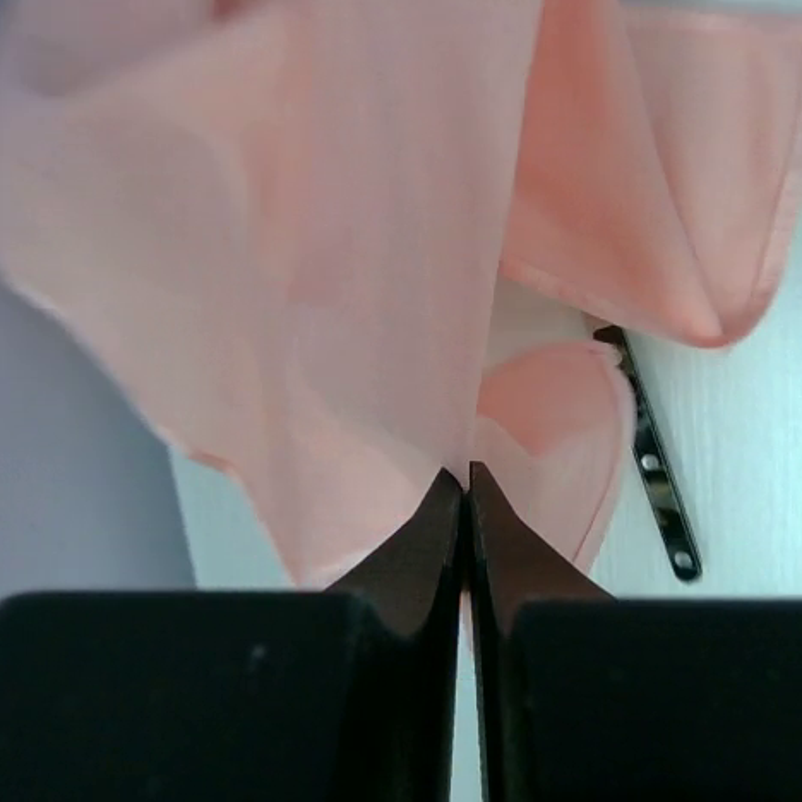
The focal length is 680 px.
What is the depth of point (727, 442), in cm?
27.7
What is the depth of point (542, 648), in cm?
3.4
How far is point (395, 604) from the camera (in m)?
0.07
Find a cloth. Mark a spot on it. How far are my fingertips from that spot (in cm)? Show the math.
Where the fingertips would meet: at (462, 477), depth ≈ 14.9 cm
Cloth: at (268, 189), depth ≈ 28.9 cm
Ahead = object depth − fingertip depth = 28.9 − 14.9 = 14.0 cm
Right of the fingertips ≈ -8.7 cm
Down from the fingertips ≈ -10.7 cm
Straight-line distance = √(ahead² + right² + down²) = √(14.0² + (-8.7)² + (-10.7)²) = 19.7 cm
